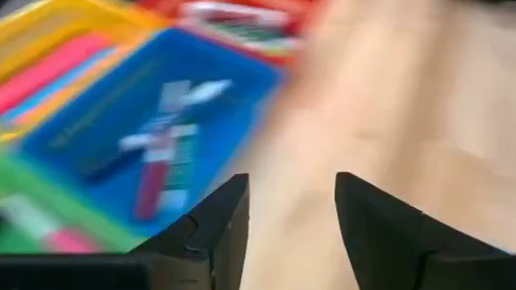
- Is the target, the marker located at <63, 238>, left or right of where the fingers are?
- left
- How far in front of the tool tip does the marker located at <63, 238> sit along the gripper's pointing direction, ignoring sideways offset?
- around 7.6 centimetres
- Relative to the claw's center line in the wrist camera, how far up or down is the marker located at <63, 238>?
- down: 8.0 centimetres
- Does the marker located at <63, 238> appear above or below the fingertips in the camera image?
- below
